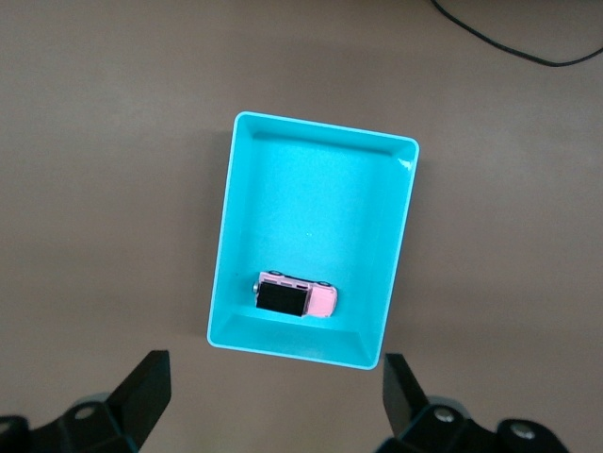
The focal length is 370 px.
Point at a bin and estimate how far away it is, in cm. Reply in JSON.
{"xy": [227, 237], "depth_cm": 52.0}
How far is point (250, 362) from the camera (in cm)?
61.4
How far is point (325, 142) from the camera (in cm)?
55.9
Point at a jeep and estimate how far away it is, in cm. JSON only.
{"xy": [297, 297], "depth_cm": 54.5}
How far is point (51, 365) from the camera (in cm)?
61.6
